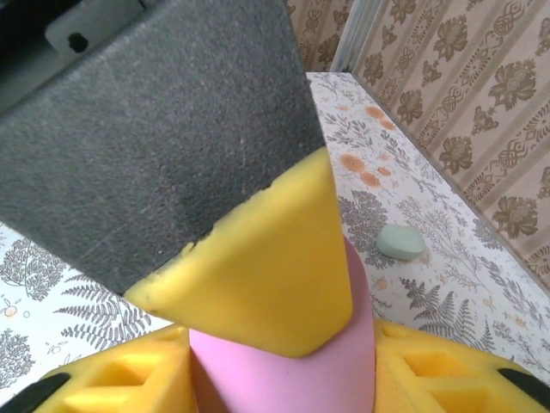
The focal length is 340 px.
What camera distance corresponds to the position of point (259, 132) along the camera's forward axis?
1.91 inches

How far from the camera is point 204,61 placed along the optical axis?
46 mm

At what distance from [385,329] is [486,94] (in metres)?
0.576

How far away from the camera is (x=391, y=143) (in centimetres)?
60.2

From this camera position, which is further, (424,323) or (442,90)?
(442,90)

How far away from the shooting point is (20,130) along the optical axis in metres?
0.043

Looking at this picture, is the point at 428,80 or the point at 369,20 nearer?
the point at 428,80

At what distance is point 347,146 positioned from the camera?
56.7 cm

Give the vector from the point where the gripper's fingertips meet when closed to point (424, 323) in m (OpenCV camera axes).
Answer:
(0.165, 0.098, 0.285)

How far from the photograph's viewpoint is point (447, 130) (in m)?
0.598

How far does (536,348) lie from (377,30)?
641 millimetres

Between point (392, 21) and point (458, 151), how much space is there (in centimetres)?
30.5

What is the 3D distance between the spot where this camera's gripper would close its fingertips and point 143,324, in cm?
26.5

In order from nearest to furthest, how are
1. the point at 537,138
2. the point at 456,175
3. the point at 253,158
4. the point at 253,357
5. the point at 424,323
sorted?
the point at 253,158 < the point at 253,357 < the point at 424,323 < the point at 537,138 < the point at 456,175

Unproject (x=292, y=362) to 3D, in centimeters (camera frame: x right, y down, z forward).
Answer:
(0.3, 3.2, 6.8)

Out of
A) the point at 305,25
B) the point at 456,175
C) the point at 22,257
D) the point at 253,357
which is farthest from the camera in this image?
the point at 305,25

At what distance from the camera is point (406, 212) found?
494 mm

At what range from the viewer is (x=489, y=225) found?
1.757 feet

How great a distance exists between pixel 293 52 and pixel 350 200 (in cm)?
44.7

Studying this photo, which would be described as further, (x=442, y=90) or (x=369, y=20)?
(x=369, y=20)

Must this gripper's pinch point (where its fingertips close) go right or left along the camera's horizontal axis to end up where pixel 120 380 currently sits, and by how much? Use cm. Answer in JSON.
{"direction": "left", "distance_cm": 3.5}

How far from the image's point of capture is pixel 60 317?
0.987 ft

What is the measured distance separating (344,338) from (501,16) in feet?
2.001

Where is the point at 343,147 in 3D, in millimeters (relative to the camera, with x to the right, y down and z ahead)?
(110, -98, 563)

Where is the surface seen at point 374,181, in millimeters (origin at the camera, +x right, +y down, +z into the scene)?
(151, -38, 522)

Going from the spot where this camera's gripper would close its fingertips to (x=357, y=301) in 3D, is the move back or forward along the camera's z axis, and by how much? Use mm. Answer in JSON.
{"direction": "back", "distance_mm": 20}
